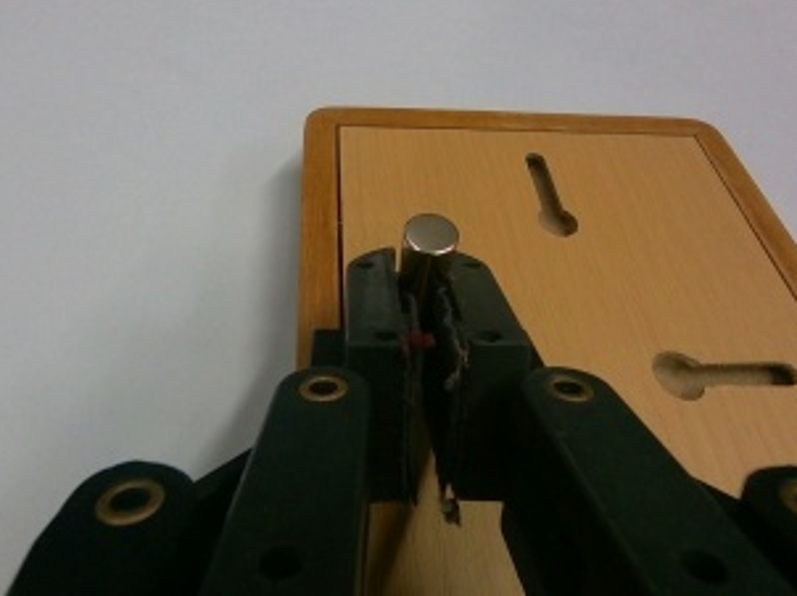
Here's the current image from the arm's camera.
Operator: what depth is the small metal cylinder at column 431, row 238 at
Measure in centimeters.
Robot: 9.2 cm
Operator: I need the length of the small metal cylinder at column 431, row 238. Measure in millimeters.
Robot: 15 mm
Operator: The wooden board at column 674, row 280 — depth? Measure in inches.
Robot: 4.6 in
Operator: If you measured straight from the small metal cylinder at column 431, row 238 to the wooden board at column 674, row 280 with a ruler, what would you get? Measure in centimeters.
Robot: 6.0 cm
